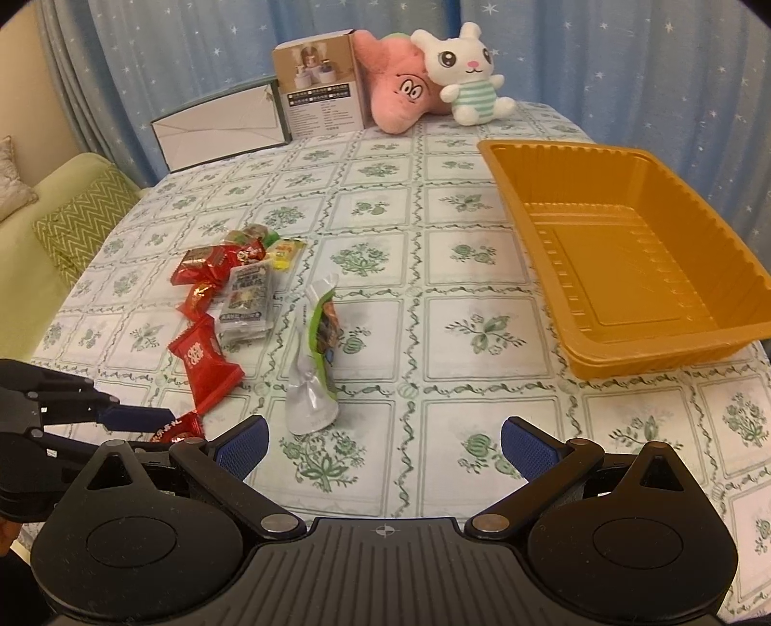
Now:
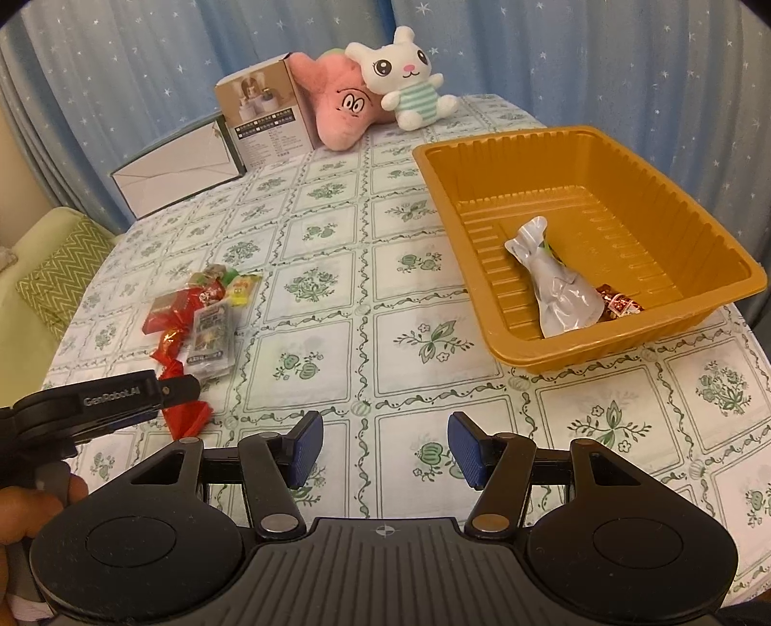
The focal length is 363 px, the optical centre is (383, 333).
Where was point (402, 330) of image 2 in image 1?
[455, 318]
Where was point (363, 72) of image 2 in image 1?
[426, 60]
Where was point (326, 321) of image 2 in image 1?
[375, 298]
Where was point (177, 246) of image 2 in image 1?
[213, 202]
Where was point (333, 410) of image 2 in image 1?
[377, 388]
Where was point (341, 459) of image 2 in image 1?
[383, 441]
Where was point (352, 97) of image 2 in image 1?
[411, 83]
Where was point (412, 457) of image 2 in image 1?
[459, 447]
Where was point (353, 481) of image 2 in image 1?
[394, 465]
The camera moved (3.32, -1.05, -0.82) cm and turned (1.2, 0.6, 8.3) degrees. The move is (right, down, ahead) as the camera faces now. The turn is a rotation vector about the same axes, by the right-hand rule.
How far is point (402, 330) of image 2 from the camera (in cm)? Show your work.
Match in image 1: (455, 318)
Lens distortion: small
Corrected for the turn = (455, 318) rotated by (-1.2, -0.6, -8.3) degrees = (449, 316)
Parallax in x = 449 - 402 = 47 px
Pixels from centre = 449 - 383 = 66 px
Depth = (focal length × move right - pixels from centre × move ahead) / parallax = (363 × 3.32 - 66 × (-0.82)) / 47 = (1205.16 - (-54.12)) / 47 = 1259.28 / 47 = 26.8 cm
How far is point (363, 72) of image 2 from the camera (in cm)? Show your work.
Match in image 1: (426, 60)
Lens distortion: too large to triangulate
Estimated depth ≈ 46.9 cm
